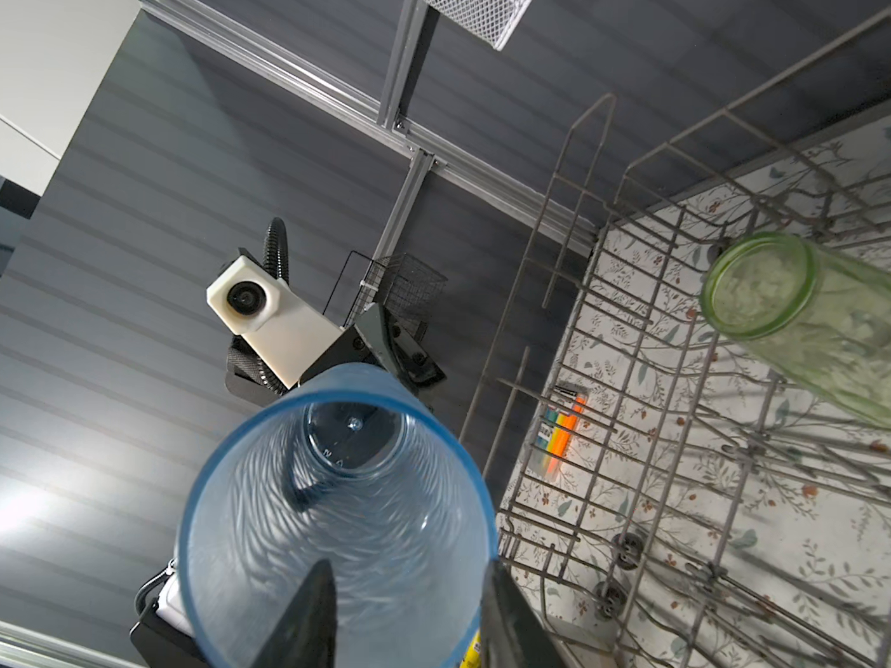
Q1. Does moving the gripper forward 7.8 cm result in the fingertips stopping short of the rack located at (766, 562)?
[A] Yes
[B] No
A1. A

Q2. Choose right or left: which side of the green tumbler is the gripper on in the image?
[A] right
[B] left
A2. B

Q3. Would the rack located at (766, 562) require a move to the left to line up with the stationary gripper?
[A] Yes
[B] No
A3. A

